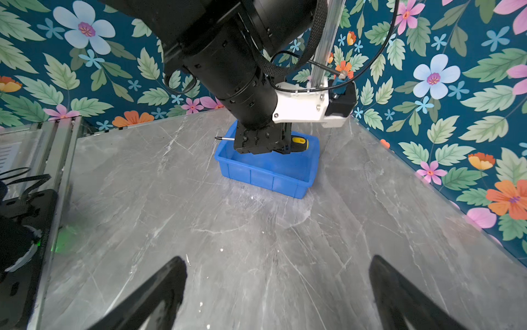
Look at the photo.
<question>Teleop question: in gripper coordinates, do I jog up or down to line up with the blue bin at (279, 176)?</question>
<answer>Go down.</answer>
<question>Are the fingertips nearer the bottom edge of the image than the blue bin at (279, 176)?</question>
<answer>Yes.</answer>
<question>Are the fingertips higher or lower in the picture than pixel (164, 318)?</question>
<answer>In the picture, the fingertips appear higher than pixel (164, 318).</answer>
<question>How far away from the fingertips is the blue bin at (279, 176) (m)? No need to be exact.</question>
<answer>Distance is 0.24 m.</answer>
